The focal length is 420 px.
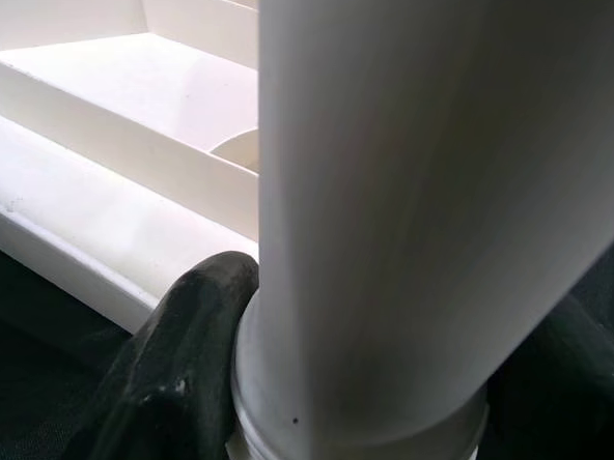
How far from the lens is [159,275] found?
0.502 feet

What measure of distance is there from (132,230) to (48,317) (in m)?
0.042

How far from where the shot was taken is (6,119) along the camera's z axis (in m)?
0.209

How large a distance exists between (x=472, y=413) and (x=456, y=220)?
3.3cm

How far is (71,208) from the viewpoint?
176 mm

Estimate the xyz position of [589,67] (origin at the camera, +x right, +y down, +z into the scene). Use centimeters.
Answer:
(3.1, -1.8, 4.5)

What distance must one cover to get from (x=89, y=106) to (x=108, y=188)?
0.035 m

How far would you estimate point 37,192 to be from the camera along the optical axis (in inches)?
7.10

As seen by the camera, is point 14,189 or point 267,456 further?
point 14,189

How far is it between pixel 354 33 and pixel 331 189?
0.061 ft

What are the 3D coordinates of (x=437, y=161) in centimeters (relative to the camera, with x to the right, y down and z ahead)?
(1.5, -0.8, 4.8)

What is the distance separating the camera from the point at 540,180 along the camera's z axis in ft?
0.172

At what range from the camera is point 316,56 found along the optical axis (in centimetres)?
4.9

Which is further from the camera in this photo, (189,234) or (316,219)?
(189,234)

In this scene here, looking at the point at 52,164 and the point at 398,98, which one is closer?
the point at 398,98

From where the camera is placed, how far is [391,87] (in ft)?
0.152

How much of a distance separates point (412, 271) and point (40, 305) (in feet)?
0.498

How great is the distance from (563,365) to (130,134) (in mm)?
165

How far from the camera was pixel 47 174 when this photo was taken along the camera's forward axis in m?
0.189

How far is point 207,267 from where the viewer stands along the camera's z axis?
0.255 feet

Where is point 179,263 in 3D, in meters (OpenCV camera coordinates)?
(-0.048, 0.013, 0.160)
